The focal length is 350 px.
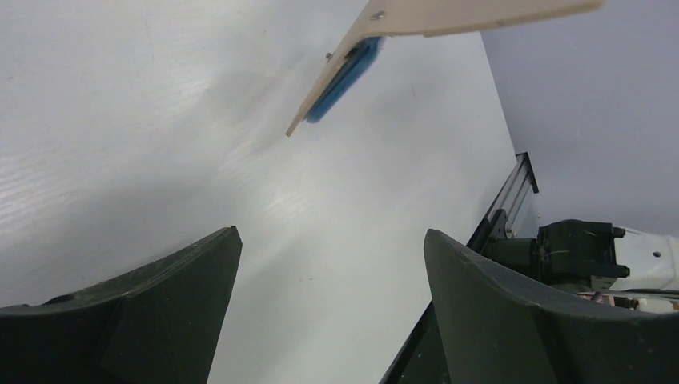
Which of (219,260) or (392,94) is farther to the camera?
(392,94)

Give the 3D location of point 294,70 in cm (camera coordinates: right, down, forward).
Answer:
(-4.0, -10.0, 27.5)

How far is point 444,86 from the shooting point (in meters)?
0.47

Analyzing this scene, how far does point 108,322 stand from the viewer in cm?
6.8

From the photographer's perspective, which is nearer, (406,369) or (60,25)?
(60,25)

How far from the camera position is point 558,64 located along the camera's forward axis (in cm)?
59.7

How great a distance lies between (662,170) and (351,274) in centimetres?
62.5

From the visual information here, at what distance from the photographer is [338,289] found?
0.28 meters

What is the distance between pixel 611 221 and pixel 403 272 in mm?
566

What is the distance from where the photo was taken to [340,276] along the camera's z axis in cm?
28.6

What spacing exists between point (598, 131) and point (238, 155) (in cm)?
65.6

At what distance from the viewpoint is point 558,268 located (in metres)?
0.40

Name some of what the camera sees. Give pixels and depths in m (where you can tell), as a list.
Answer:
- card holder (447, 14)
- light blue credit card (344, 80): 0.179 m

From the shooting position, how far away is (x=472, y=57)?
1.843 feet

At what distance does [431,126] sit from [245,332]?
32.4 centimetres

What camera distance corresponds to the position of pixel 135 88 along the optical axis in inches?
7.42

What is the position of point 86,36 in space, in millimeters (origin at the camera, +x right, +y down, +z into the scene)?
(-131, -81, 174)

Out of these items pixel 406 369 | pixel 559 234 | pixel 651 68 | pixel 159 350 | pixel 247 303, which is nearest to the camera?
pixel 159 350
